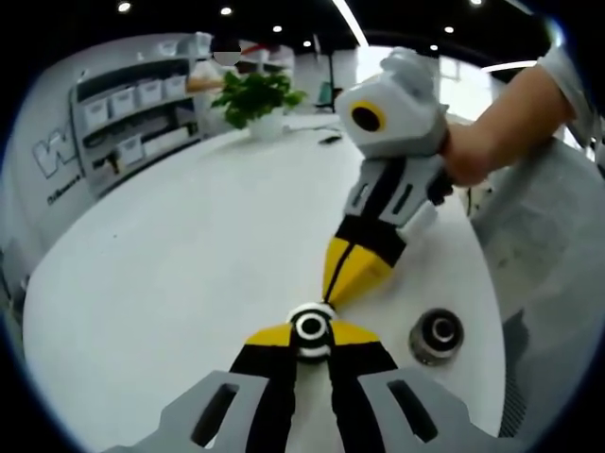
Would you say the spot at (337, 63) or the spot at (163, 93) is farther from the camera? Answer: The spot at (337, 63).
how about the spot at (164, 97), is it farther than 70 centimetres from the camera Answer: Yep.
How much is the distance from the spot at (380, 151) to the spot at (189, 115), in centimeters? Roughly is fine. Write numbers in words. Answer: Three hundred seven centimetres.
Can you tell me which is farther away, the spot at (189, 115) or the spot at (178, 166)? Answer: The spot at (189, 115).
